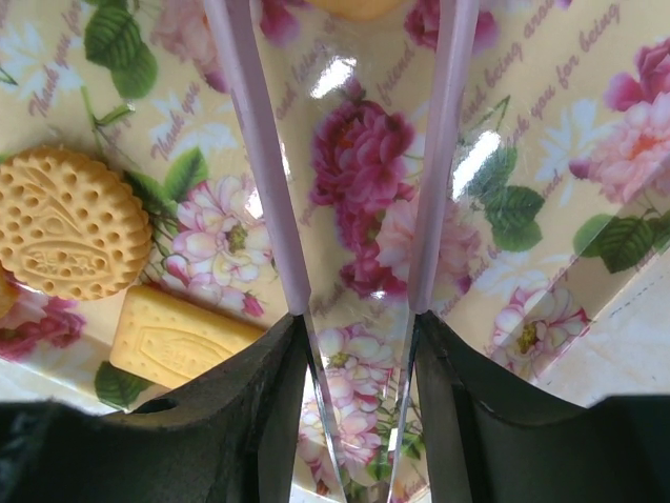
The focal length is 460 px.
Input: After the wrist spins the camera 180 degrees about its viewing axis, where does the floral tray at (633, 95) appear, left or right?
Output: left
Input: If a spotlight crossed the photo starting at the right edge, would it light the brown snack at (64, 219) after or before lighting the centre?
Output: after
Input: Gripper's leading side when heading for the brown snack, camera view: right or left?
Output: left
